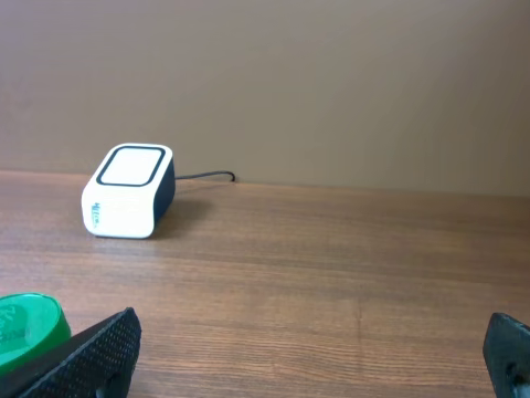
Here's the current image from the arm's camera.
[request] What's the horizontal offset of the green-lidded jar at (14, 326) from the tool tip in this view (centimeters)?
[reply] Looks like 18.0 centimeters left.
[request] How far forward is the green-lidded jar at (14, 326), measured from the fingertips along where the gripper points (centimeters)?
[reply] I'd say 8.9 centimeters.
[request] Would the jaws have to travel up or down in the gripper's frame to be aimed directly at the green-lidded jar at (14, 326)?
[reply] The gripper should go down.
